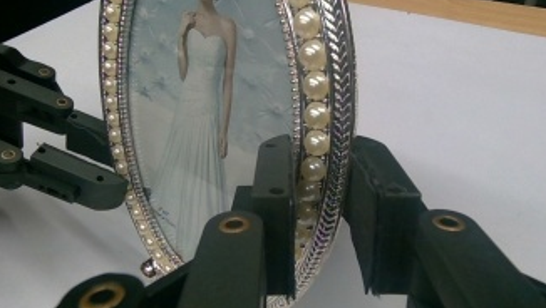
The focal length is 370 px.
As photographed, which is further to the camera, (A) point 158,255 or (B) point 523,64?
(B) point 523,64

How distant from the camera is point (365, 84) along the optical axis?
28.4 centimetres

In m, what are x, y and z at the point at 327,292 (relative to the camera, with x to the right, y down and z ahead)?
(0.027, 0.067, 0.178)

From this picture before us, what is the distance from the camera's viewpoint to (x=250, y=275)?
0.189 ft

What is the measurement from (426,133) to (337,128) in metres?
0.176

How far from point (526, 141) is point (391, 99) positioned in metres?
0.092

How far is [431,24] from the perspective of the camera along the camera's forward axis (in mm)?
334

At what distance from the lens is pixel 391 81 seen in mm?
283

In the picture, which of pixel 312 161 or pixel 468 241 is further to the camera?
pixel 312 161

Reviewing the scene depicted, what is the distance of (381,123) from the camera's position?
253 millimetres

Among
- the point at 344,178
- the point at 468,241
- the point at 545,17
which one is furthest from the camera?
the point at 545,17

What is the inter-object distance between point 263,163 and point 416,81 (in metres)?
0.231

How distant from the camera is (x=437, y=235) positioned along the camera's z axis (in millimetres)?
65

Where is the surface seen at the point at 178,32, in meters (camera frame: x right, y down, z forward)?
(-0.035, -0.045, 0.136)

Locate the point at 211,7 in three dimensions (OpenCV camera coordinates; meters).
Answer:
(-0.019, -0.047, 0.116)

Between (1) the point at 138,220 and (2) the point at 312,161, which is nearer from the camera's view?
(2) the point at 312,161

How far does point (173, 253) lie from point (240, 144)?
0.248 feet

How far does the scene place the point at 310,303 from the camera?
0.574ft

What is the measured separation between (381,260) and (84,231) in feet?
0.665

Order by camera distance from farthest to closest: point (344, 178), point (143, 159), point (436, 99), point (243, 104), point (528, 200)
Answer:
point (436, 99) > point (528, 200) > point (143, 159) > point (243, 104) > point (344, 178)

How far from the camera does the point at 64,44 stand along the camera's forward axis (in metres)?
0.410

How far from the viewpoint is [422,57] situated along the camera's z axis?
0.980 feet

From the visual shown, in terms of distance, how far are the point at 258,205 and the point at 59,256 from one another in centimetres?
19.1
